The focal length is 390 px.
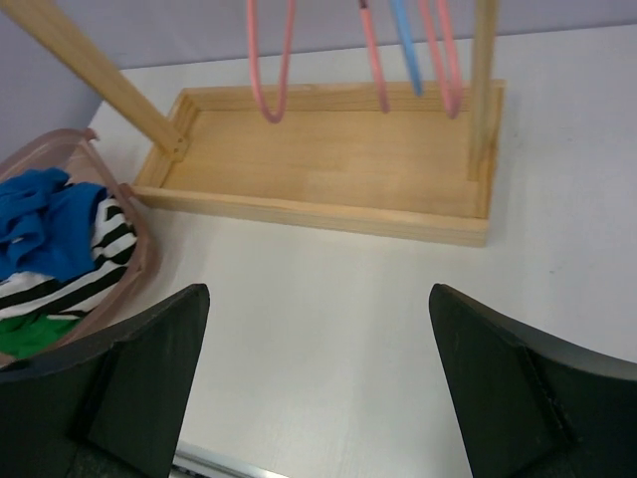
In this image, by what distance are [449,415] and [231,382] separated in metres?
0.278

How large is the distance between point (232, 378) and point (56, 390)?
490 mm

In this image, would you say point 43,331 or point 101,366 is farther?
point 43,331

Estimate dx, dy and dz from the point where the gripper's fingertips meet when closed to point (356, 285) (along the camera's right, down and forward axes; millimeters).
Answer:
(48, 37, 379)

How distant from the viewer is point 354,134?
24.94 inches

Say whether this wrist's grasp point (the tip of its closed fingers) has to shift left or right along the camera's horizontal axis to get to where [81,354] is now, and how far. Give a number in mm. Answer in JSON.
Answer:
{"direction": "left", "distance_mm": 50}

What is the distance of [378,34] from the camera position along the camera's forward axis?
69.6 cm

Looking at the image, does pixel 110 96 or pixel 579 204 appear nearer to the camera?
pixel 579 204

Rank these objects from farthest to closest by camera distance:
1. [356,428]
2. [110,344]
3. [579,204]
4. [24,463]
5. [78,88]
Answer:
[78,88], [579,204], [356,428], [110,344], [24,463]

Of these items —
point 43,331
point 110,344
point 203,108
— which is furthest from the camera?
point 203,108

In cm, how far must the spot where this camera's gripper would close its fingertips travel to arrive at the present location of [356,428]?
36.5

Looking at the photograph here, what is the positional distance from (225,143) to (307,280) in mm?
323

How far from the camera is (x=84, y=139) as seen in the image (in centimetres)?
67.2

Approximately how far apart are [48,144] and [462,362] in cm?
84.5

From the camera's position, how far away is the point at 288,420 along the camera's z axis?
479 millimetres

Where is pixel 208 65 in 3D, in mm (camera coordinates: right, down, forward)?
(-248, -387, 842)

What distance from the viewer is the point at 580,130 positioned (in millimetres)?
529

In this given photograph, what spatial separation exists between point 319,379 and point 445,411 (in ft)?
0.500

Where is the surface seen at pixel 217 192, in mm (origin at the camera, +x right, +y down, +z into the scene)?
(-180, -87, 666)

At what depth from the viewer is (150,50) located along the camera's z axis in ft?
2.832

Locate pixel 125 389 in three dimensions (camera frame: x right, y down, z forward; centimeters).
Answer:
(-4.5, 3.3, 8.8)

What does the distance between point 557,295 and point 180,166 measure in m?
0.635

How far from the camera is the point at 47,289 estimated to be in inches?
21.27

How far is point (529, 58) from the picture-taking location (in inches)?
23.78

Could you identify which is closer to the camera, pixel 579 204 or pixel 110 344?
pixel 110 344

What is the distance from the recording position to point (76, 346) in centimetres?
9.0

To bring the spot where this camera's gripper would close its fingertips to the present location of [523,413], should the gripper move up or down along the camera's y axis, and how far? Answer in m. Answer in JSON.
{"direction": "down", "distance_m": 0.017}
